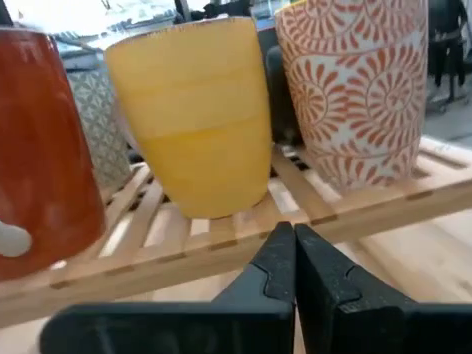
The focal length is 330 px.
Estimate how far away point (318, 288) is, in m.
0.069
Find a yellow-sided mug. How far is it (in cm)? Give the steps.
Location: (205, 110)
Edges: (177, 26), (220, 217)
Size in the image = sqrt((220 - 177)^2 + (217 - 26)^2) = 196 px
Actual size ≈ 10.6 cm
Depth = focal length * actual size / size in the image = 330 * 10.6 / 196 = 17.8 cm
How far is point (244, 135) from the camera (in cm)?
18.0
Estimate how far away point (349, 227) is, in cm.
18.0
